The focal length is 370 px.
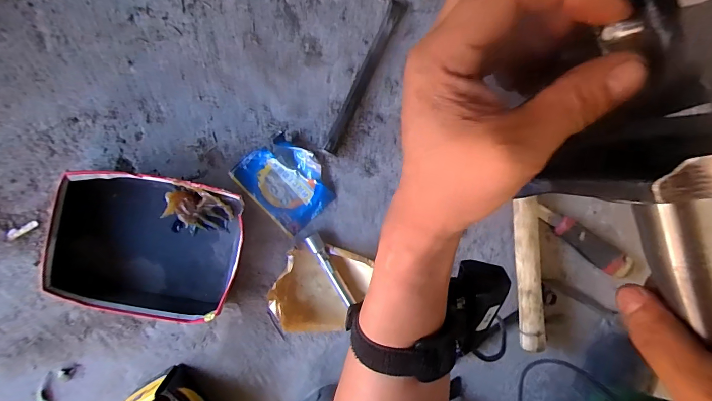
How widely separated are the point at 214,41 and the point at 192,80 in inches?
2.23

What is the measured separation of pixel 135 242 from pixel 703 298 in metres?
0.546

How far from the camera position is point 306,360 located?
1.741ft

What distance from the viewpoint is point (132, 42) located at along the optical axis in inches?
18.25

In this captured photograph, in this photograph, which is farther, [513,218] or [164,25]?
[513,218]

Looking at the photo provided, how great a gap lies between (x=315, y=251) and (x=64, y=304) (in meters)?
0.326

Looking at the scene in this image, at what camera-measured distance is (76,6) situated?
1.495ft

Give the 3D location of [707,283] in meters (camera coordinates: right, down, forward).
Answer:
(0.167, 0.039, 0.177)

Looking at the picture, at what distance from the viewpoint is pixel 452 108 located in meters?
0.161

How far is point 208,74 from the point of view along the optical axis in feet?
1.567

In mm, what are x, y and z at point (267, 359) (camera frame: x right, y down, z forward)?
(-123, 222, 521)

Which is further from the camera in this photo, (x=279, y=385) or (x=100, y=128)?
(x=279, y=385)

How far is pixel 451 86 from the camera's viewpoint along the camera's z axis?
16.2 centimetres

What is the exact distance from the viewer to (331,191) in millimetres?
509

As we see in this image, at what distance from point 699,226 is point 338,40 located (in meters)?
0.430

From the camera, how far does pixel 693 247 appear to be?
0.174 meters

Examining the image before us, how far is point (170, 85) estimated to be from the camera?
475mm

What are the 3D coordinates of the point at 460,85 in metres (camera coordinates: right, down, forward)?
(0.046, -0.050, 0.163)

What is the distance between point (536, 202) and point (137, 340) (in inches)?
22.67

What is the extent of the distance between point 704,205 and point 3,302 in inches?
27.37
